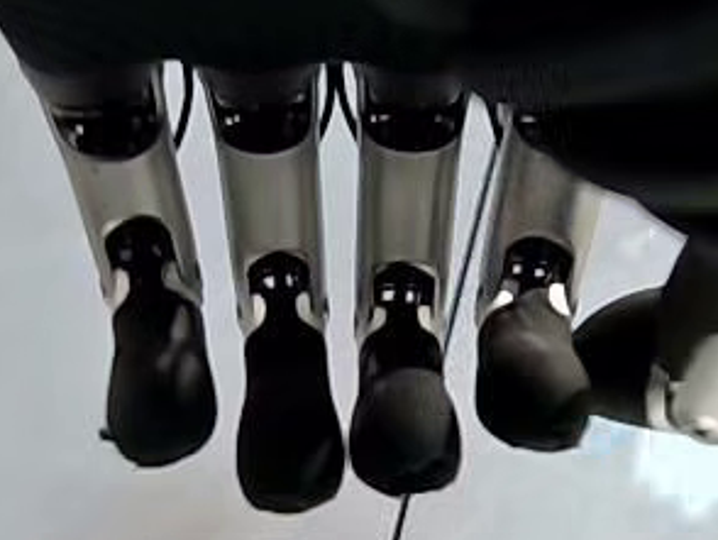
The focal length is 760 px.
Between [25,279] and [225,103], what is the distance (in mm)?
548

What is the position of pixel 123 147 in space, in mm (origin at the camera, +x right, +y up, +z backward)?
(-31, 16, -103)

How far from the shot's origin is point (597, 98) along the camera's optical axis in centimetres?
5.8

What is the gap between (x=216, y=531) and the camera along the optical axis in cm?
54.0

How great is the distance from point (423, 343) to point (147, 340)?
0.040 metres

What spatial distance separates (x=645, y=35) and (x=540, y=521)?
1.689 ft

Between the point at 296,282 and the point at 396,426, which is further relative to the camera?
the point at 296,282

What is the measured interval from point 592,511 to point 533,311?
0.473m

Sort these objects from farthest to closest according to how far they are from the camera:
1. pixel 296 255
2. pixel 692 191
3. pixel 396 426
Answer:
pixel 296 255, pixel 396 426, pixel 692 191

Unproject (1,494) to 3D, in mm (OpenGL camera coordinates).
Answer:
(-274, -172, -564)

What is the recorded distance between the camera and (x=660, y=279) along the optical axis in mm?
554

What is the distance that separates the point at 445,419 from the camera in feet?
0.326

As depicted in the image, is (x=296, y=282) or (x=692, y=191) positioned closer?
(x=692, y=191)

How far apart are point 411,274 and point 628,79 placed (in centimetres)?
7.7

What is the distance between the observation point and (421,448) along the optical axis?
0.094 meters

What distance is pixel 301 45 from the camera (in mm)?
62

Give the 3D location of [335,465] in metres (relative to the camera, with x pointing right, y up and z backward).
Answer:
(-0.003, -0.026, -0.100)

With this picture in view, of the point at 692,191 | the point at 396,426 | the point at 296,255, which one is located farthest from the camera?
the point at 296,255

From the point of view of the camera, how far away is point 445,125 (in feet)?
0.371

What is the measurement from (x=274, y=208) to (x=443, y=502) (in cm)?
44.1

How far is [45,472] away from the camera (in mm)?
564

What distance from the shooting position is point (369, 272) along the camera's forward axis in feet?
0.449

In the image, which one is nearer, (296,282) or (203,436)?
(203,436)
